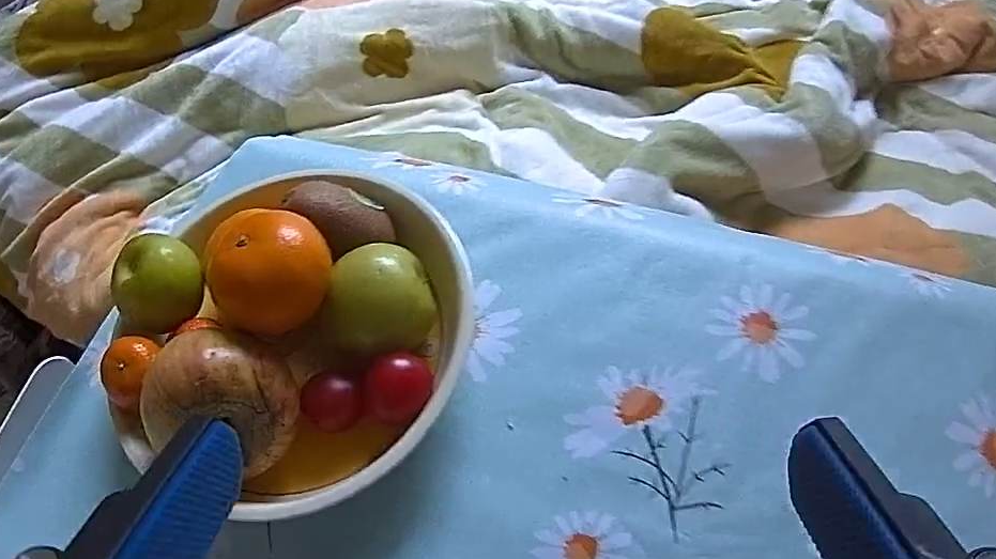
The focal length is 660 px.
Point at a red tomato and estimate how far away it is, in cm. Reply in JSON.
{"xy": [397, 379], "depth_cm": 28.1}
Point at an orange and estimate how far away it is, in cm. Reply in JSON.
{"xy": [266, 259], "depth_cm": 26.3}
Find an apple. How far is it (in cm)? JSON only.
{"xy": [159, 274], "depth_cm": 29.4}
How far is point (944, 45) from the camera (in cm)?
68.0
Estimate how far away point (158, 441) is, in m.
0.244
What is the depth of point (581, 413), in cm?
29.9
